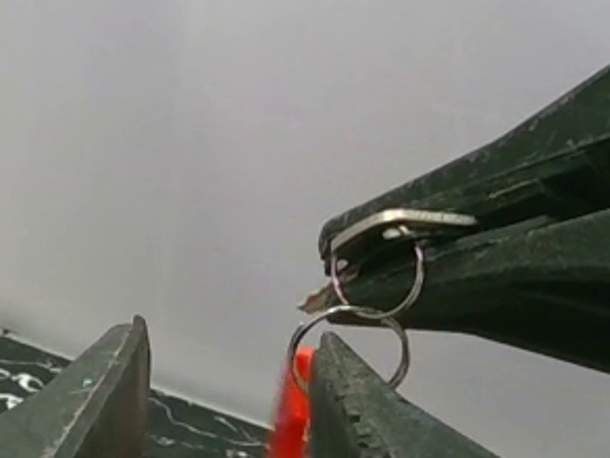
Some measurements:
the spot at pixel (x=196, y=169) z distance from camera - 31.5 inches.
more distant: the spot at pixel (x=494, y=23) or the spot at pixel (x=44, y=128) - The spot at pixel (x=44, y=128).
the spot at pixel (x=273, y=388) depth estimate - 33.4 inches.
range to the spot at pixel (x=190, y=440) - 30.2 inches.
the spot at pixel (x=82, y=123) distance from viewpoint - 32.6 inches.
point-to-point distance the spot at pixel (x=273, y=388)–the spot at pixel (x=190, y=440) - 4.6 inches.
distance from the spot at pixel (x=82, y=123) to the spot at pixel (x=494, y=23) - 16.3 inches.
